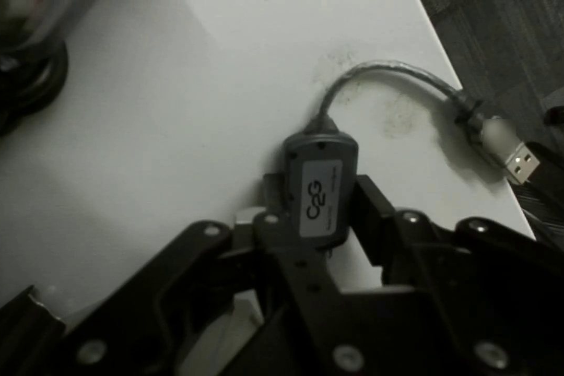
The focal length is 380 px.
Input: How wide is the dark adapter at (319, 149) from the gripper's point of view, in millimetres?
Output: I'd say 29 millimetres.
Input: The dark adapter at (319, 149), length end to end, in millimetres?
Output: Looks like 56 millimetres.
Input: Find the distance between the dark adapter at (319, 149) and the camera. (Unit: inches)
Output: Maybe 5.9 inches.
